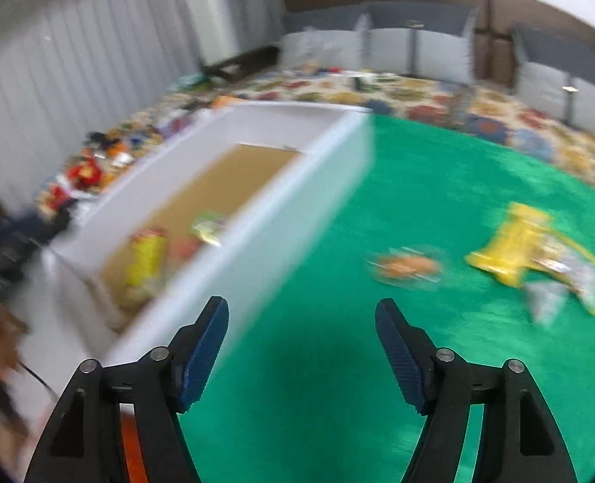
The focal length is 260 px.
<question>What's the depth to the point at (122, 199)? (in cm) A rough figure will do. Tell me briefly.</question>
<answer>Measured from the camera, the point at (122, 199) is 39 cm away.</answer>
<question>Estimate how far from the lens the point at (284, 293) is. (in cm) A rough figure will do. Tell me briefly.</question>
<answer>The estimated depth of the point at (284, 293) from the camera is 29 cm.</answer>
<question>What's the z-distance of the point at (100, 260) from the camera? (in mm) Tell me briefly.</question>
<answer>Looking through the camera, the point at (100, 260) is about 380 mm away.</answer>
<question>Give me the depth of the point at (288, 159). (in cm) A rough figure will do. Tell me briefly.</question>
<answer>The point at (288, 159) appears at a camera distance of 48 cm.</answer>
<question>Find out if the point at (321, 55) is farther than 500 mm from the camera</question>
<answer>yep</answer>
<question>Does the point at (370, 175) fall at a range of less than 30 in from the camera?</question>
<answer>yep</answer>
